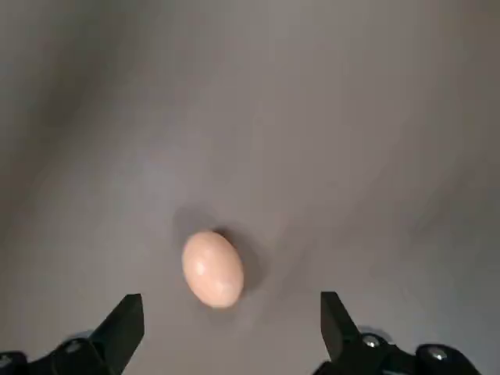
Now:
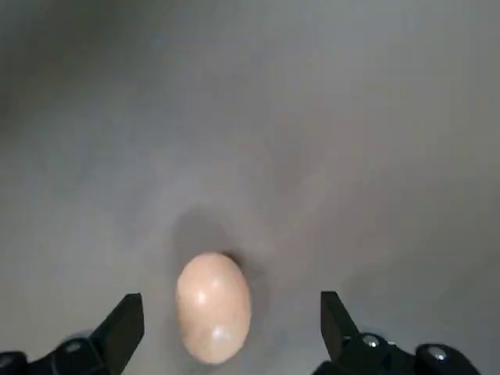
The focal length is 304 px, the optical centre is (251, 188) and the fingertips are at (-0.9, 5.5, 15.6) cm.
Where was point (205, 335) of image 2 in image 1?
[209, 288]
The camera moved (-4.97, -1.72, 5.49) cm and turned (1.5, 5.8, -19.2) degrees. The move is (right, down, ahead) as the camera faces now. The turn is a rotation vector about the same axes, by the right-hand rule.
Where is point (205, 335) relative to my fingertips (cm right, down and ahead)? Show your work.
In image 1: (209, 288)
Lens distortion: small
With the camera's turn undone = (209, 288) rotated by (-1.5, -5.8, 19.2) degrees = (144, 274)
Parallax in x = 144 - 205 = -61 px
Pixels from centre = 144 - 251 = -107 px
Depth = (focal length · move right - pixels from centre · move ahead) / parallax = (304 · (-4.97) - (-107) · 5.49) / (-61) = (-1510.88 - (-587.43)) / (-61) = -923.45 / (-61) = 15.1 cm
Right of the camera = (x - centre x) · depth / focal length = (205 - 251) · 15.1 / 304 = -2.3 cm
Down from the camera = (y - centre y) · depth / focal length = (335 - 188) · 15.1 / 304 = 7.3 cm
From the fingertips = (right, down, depth) - fingertips = (-2.3, 7.3, 15.1) - (-0.9, 5.5, 15.6) = (-1.4, 1.8, -0.5) cm
Between the fingers? no
